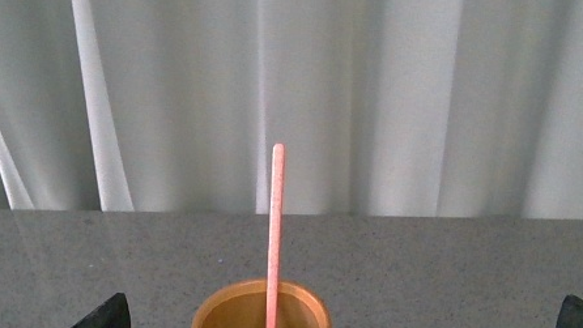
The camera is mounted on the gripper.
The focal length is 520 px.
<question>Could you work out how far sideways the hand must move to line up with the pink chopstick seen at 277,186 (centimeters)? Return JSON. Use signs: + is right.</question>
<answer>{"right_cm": -1.7}</answer>
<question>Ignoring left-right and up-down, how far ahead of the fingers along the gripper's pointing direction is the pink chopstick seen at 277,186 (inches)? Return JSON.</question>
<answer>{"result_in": 8.4}</answer>
